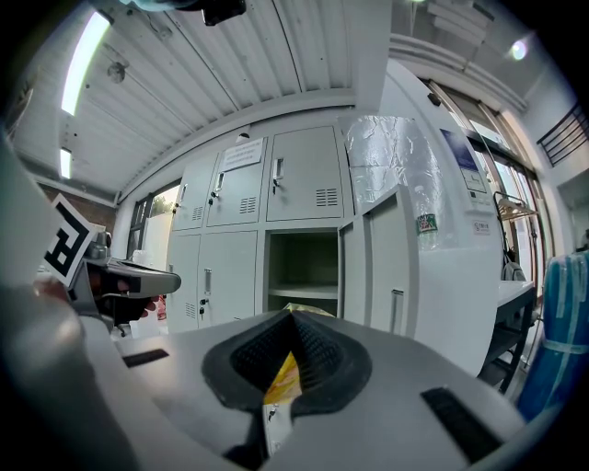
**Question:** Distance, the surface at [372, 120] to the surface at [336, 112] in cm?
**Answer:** 80.9 cm

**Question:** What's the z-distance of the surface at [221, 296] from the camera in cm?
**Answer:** 46.1 cm

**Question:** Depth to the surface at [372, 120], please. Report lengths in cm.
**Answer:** 49.7 cm

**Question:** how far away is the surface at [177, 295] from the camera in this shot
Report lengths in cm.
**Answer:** 52.0 cm

